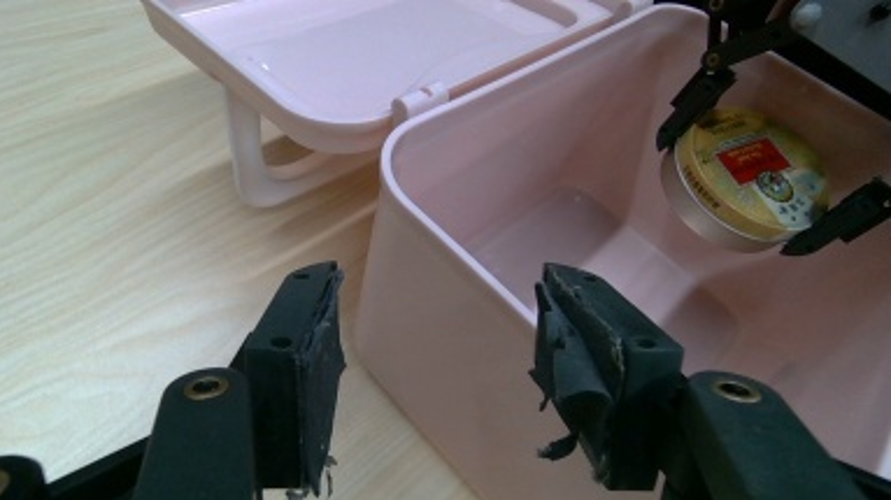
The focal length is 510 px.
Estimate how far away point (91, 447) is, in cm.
21.0
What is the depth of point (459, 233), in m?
0.281
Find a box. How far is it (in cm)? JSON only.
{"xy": [519, 168], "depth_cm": 26.9}
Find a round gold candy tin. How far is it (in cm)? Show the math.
Position in the image: (740, 170)
Endpoints: (690, 128), (793, 232)
Apparent span = √((793 - 690)² + (232 - 128)²) = 146 px
Actual span ≈ 6.4 cm
Depth = focal length · actual span / apparent span = 510 · 6.4 / 146 = 22.4 cm
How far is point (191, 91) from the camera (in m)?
0.335
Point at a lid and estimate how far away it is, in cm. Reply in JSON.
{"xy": [317, 59], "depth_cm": 23.8}
